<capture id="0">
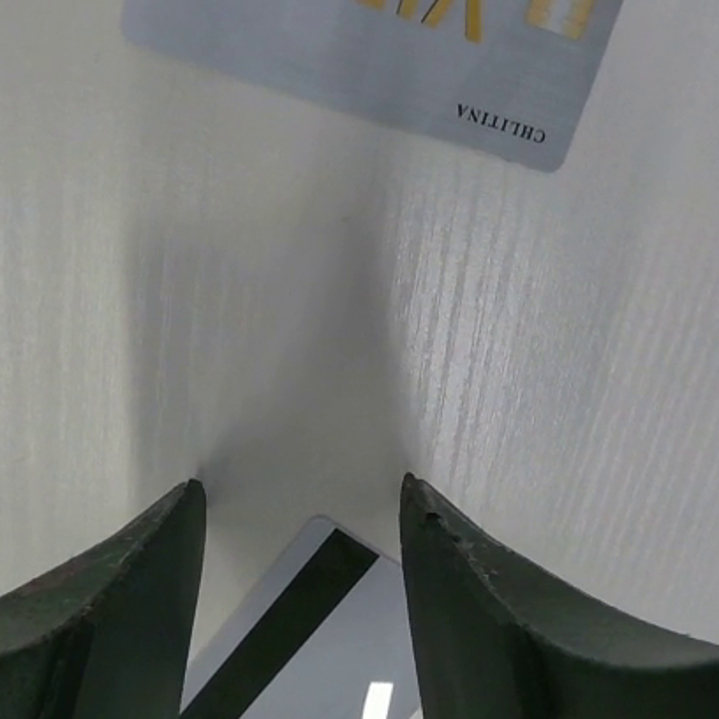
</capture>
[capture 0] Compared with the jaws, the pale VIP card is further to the right in the image.
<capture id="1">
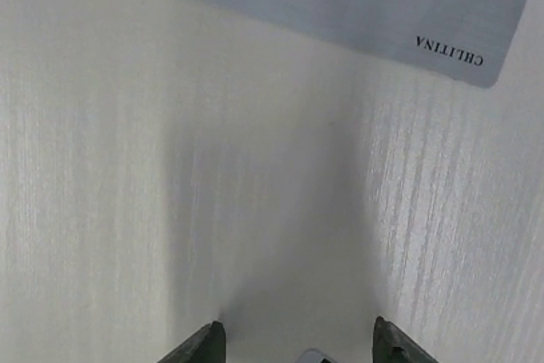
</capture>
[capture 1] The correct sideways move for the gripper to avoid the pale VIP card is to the left.
